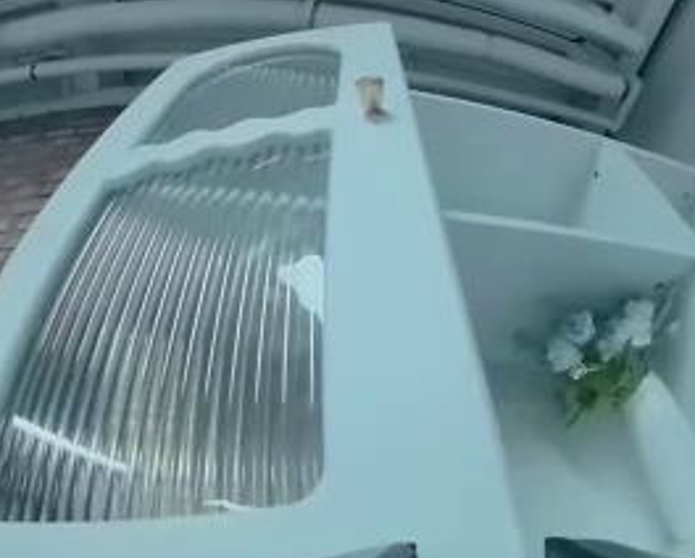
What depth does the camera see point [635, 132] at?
roughly 1229 millimeters

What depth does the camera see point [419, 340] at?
roughly 133 millimeters

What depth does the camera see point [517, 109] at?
roughly 1200 millimeters

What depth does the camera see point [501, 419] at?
roughly 469 millimeters

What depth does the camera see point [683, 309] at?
roughly 394 millimeters

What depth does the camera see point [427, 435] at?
roughly 113 millimeters

